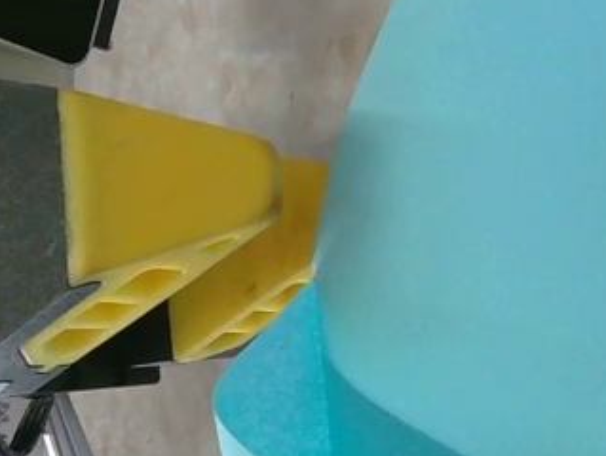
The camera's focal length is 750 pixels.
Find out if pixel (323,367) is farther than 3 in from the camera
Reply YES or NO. YES
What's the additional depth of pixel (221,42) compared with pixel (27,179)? 7.0 in
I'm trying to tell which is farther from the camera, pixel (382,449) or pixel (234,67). pixel (234,67)
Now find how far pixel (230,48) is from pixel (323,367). 7.6 in
